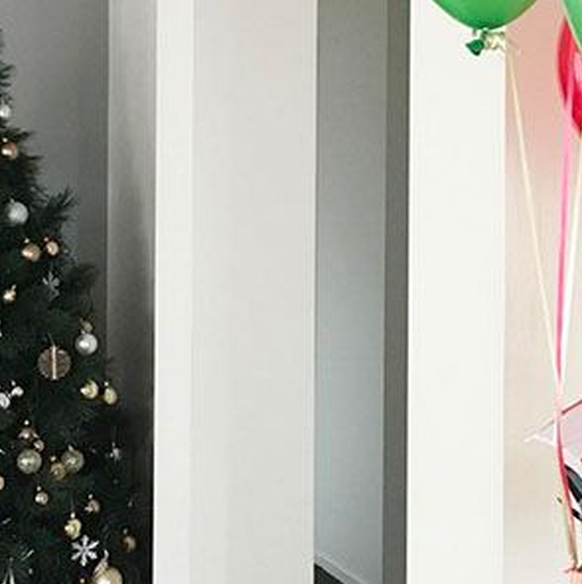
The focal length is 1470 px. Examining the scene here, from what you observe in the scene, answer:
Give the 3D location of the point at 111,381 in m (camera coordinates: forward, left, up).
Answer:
(4.35, 0.53, -0.26)

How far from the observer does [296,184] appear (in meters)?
3.22

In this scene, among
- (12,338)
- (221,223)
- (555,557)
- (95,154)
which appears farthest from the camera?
(95,154)

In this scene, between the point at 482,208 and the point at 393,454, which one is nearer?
the point at 482,208

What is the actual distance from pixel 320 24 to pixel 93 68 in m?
1.25

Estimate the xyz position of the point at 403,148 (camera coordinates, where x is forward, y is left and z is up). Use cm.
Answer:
(527, -41, 52)

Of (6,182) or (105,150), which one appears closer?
(6,182)

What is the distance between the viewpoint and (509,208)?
6.03 ft

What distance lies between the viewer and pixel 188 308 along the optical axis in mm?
3180

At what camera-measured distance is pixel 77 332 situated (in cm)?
386

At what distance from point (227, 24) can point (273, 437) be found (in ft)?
2.97

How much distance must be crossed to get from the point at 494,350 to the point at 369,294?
3.45 meters

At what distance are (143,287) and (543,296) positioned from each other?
2698 millimetres

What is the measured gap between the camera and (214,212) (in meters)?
3.16

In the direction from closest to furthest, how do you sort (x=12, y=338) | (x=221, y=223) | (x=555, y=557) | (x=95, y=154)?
(x=555, y=557), (x=221, y=223), (x=12, y=338), (x=95, y=154)

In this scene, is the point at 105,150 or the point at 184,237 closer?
the point at 184,237

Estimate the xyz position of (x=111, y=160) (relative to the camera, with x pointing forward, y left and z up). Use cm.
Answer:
(456, 56, 41)

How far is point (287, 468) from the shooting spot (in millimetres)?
3275

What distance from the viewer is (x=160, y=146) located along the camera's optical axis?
3.37 meters

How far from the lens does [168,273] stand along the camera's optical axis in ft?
10.8

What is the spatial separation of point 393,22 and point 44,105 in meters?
1.34

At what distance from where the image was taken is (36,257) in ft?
12.5

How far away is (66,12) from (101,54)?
17 cm
